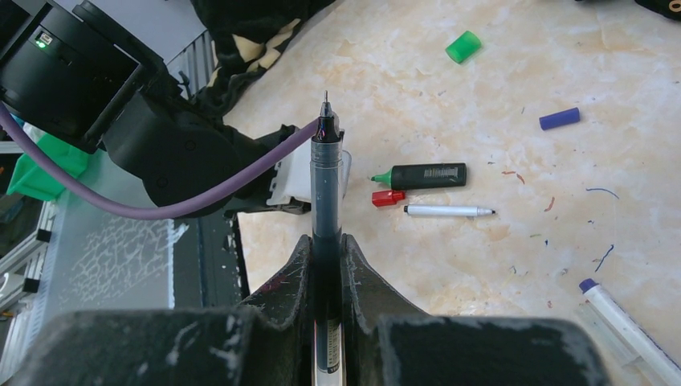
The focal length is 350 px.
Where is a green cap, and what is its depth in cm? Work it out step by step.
Position in the image: (466, 44)
Opposite edges: (451, 57), (476, 36)
Size in the image = √((476 - 451)² + (57 - 36)²) = 33 px
Real size ≈ 3.4 cm
Depth = focal length · real size / size in the image = 350 · 3.4 / 33 = 36.1 cm
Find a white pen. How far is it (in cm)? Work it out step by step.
Position in the image: (443, 211)
Opposite edges: (404, 209), (494, 213)
Size in the image = √((494 - 404)² + (213 - 209)²) = 90 px
Real size ≈ 8.3 cm
Depth = focal length · real size / size in the image = 350 · 8.3 / 90 = 32.3 cm
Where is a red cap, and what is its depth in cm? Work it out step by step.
Position in the image: (386, 197)
Opposite edges: (371, 199), (404, 196)
Size in the image = √((404 - 371)² + (199 - 196)²) = 33 px
Real size ≈ 3.4 cm
Depth = focal length · real size / size in the image = 350 · 3.4 / 33 = 36.1 cm
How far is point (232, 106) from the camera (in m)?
0.605
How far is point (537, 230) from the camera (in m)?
0.288
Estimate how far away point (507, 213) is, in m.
0.305
